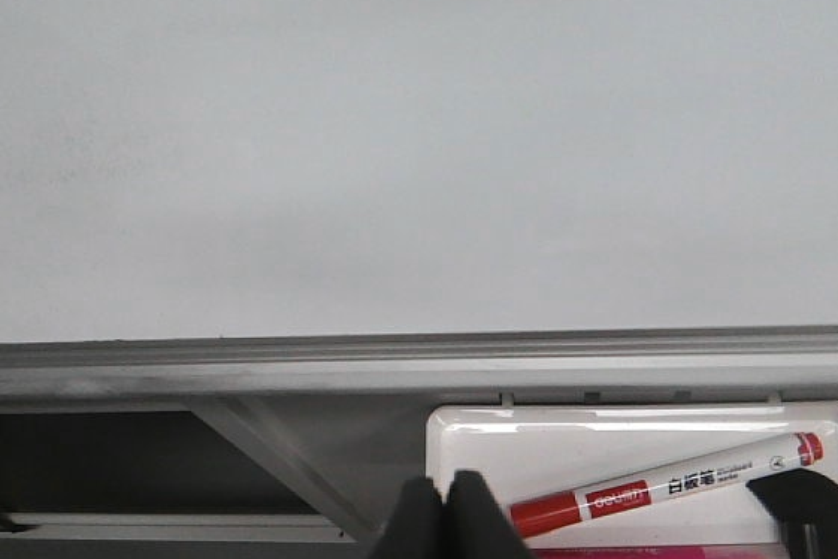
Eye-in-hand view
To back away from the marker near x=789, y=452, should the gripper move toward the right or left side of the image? left
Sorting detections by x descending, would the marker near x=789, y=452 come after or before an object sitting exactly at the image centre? before
